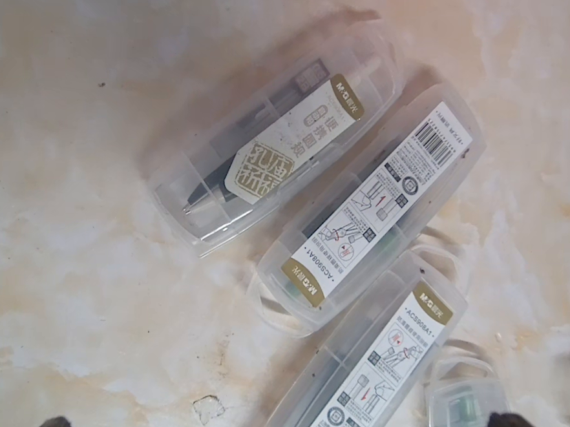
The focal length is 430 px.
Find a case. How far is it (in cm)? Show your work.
Position in the image: (248, 162)
Endpoints: (168, 220), (393, 56)
Apparent size = √((393 - 168)² + (220 - 56)²) = 278 px
Actual size ≈ 12.8 cm
Depth = focal length × actual size / apparent size = 430 × 12.8 / 278 = 19.8 cm
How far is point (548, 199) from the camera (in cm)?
24.3
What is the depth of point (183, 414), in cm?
20.4
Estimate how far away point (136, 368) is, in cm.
20.0
